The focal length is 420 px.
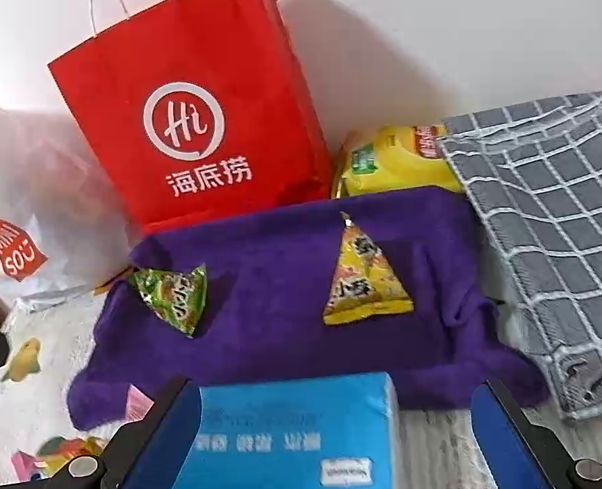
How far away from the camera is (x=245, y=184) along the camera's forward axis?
16.49 inches

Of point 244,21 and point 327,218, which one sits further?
point 327,218

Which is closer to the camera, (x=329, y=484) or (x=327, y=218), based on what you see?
(x=329, y=484)

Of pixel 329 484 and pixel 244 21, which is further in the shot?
pixel 244 21

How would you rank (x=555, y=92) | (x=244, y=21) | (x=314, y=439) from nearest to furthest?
(x=314, y=439) < (x=244, y=21) < (x=555, y=92)

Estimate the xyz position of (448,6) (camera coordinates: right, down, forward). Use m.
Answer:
(0.160, -0.274, 0.397)

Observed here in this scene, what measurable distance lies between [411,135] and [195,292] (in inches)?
11.19

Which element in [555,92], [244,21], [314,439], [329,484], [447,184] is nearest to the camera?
[329,484]

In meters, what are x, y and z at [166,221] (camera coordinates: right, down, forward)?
(-0.155, -0.028, 0.462)

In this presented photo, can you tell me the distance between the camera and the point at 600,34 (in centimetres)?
37.9

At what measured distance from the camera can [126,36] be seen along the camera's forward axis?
32.0 centimetres

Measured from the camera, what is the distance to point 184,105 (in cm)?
36.7

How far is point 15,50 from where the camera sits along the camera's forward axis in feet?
1.400

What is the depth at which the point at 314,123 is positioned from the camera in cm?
43.4

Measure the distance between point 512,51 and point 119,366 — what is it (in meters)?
0.546

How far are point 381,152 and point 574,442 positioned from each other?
1.099 ft

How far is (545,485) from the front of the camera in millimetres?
59

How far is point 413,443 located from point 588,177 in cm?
30.2

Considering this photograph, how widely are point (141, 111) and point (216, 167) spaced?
97mm

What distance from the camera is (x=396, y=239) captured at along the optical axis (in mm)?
391

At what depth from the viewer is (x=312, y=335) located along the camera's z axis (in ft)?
1.097

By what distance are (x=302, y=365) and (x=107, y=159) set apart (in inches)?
11.69

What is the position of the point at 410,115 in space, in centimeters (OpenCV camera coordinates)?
(13.2, -16.0, 48.4)
